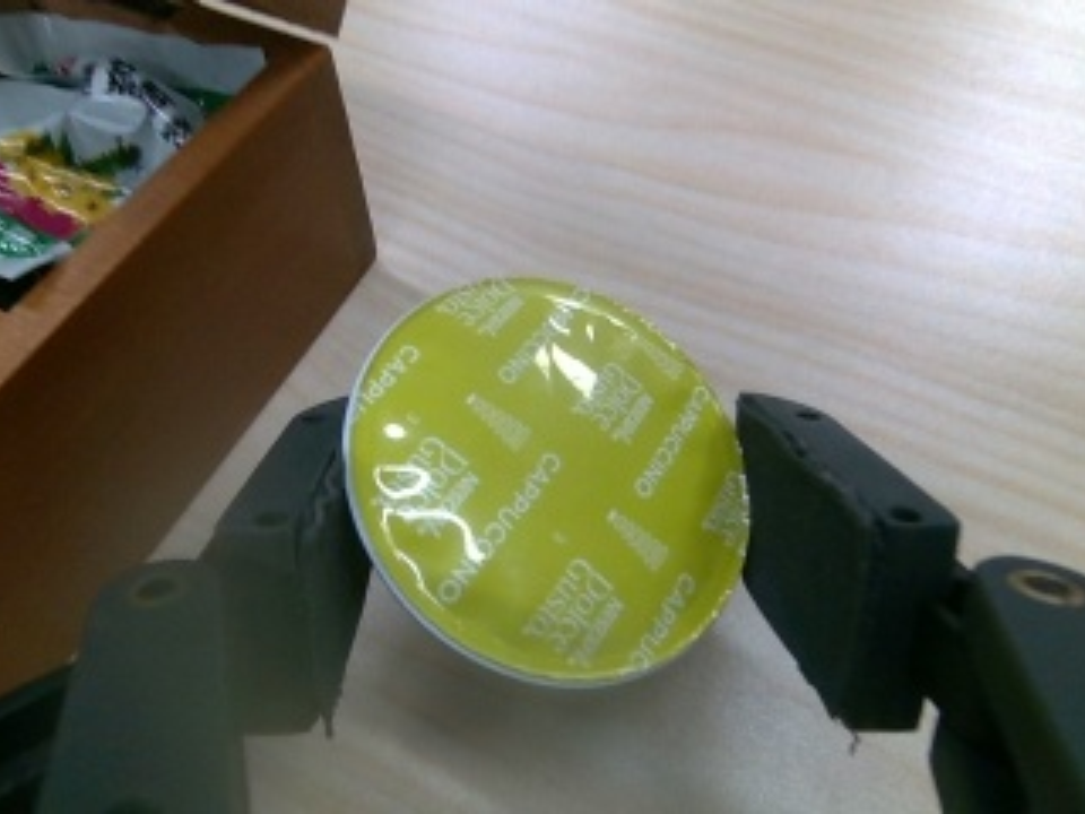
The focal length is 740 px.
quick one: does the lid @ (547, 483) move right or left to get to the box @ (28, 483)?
left
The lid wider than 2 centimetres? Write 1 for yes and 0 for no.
1
